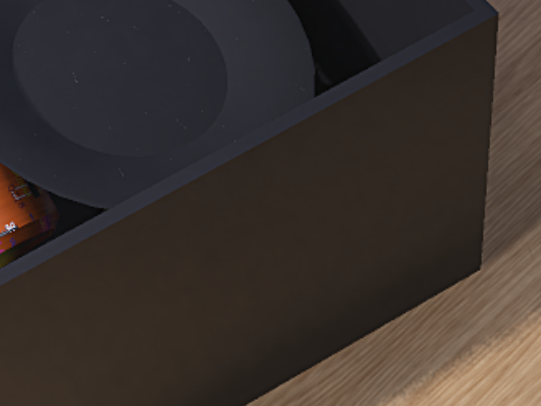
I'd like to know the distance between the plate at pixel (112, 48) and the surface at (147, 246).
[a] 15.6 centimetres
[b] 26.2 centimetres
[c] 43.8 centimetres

a

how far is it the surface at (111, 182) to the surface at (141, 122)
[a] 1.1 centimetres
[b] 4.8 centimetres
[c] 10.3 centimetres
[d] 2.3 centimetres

b

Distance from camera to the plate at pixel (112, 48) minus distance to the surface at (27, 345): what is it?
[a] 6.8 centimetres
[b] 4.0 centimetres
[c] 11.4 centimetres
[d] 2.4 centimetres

c

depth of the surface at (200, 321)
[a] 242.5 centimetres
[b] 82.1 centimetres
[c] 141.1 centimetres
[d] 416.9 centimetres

b

